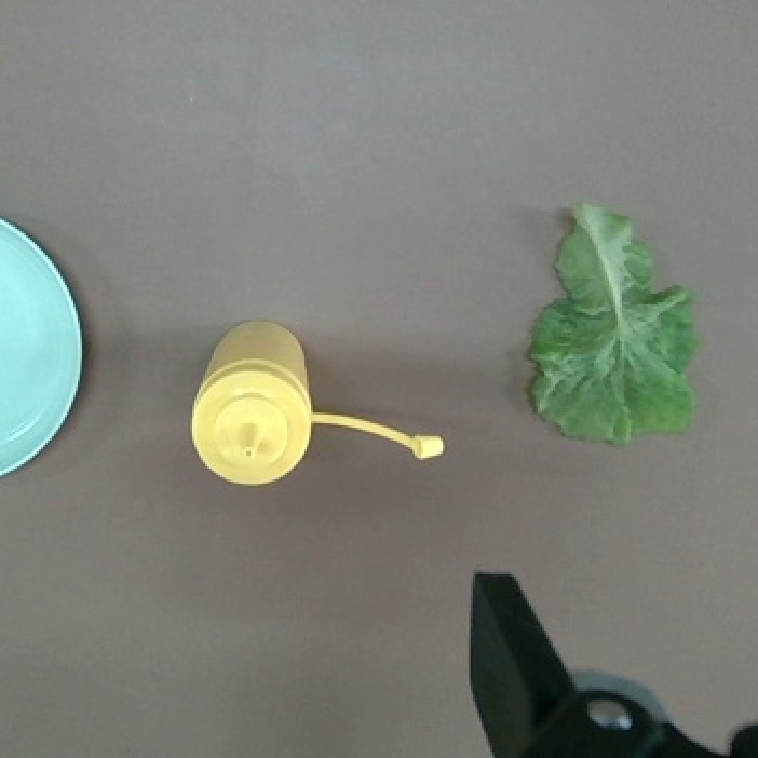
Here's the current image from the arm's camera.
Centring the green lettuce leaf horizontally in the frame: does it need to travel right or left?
Left.
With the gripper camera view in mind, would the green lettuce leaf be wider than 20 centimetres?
No.
